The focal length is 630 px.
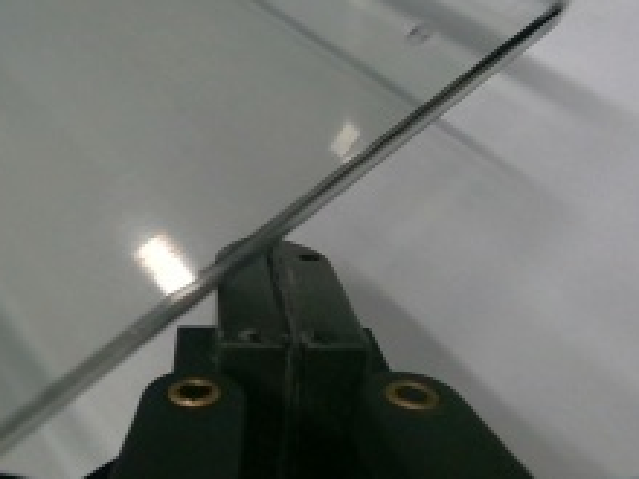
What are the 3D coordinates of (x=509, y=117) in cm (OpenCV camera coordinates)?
(3.7, -2.5, 13.6)

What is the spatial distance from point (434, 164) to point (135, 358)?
70 mm

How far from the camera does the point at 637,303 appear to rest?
0.116m

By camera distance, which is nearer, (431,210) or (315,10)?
(431,210)

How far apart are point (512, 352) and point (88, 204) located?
3.28 inches

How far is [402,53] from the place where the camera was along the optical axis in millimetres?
139

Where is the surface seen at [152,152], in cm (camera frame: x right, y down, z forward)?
(-3.5, -1.8, 13.0)

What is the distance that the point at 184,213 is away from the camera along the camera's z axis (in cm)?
11.9

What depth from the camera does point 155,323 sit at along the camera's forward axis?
103 millimetres

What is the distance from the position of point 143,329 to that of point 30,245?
34 mm

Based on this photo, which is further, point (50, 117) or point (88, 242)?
point (50, 117)

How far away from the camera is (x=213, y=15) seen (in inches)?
6.09

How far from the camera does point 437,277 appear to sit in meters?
0.120

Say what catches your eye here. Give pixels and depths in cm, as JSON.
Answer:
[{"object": "lid", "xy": [27, 114], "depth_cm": 14.2}]

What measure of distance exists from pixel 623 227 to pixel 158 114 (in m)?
0.093

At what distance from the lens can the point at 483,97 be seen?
5.48 inches

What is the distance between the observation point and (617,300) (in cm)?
11.7
